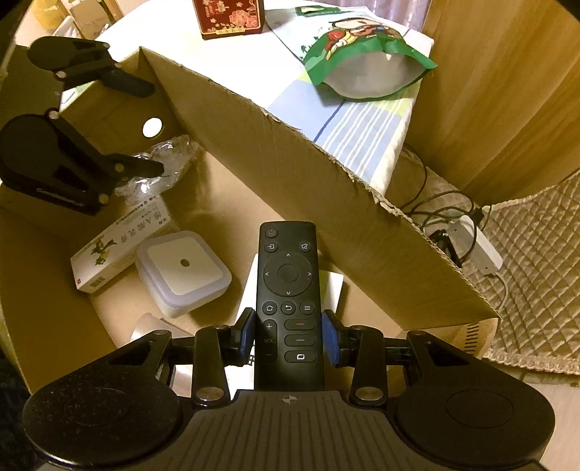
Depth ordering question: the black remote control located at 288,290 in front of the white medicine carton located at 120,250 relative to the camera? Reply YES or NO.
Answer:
YES
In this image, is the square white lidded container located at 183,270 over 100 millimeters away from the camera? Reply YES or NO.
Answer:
YES
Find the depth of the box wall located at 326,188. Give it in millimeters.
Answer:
134
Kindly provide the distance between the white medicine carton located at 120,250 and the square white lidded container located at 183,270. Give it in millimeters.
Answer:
80
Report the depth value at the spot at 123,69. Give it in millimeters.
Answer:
166
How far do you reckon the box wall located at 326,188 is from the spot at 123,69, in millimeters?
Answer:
213
